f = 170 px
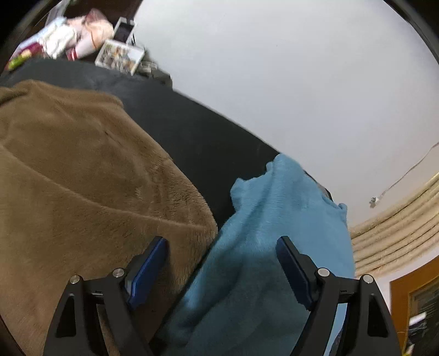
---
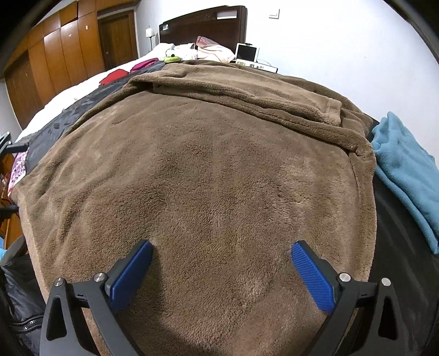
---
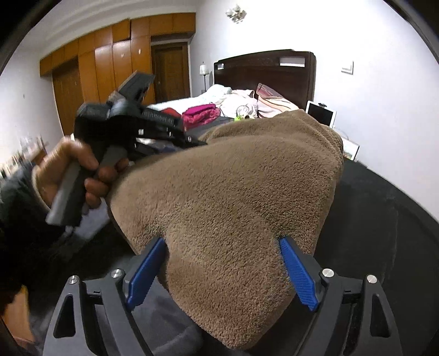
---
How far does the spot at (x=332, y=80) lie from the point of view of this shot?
roughly 702 millimetres
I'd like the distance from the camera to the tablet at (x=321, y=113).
roughly 734 millimetres
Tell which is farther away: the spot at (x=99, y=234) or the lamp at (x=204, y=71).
the lamp at (x=204, y=71)
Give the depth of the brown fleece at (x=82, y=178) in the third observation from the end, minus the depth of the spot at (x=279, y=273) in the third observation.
30 millimetres
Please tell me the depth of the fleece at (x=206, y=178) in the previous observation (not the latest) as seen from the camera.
roughly 139 millimetres
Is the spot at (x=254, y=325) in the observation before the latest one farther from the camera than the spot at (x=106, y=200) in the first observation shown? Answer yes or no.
no
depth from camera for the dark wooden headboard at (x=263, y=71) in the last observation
roughly 1181 millimetres
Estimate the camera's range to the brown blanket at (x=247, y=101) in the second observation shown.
roughly 219 millimetres
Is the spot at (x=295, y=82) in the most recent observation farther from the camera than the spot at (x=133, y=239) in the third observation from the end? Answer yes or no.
yes
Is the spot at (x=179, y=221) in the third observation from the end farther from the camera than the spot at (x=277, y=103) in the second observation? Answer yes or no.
no
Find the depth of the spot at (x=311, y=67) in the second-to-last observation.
roughly 705 millimetres
